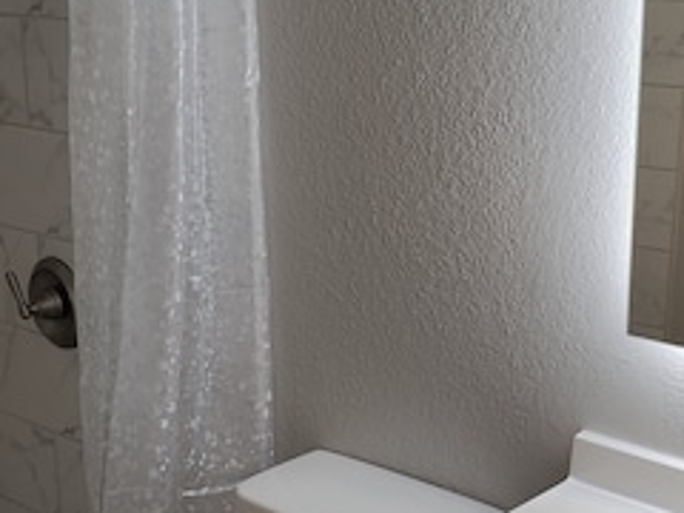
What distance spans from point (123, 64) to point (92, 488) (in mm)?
689

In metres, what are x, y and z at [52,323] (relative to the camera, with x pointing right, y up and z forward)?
(-0.54, -0.13, 2.32)

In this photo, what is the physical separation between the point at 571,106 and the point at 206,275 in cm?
64

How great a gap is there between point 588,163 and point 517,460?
43cm

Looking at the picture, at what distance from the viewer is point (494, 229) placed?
1.64 meters

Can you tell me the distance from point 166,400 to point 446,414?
1.48 ft

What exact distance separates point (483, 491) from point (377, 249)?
15.0 inches

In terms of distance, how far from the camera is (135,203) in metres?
1.87

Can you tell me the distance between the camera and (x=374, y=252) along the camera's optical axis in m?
1.80

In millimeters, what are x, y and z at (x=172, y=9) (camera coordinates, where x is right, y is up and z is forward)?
(-242, 352, 1807)

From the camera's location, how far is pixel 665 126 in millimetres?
1463

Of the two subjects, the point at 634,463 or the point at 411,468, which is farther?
the point at 411,468

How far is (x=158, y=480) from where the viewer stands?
1938mm

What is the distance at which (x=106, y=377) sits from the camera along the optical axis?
1.98m

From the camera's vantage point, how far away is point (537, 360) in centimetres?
163

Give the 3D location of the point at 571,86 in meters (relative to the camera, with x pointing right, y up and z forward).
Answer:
(0.29, 0.21, 1.53)

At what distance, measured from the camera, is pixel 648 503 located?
150 centimetres

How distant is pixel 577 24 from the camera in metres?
1.51

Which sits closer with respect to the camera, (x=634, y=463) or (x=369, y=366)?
(x=634, y=463)

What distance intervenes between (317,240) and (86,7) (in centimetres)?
50
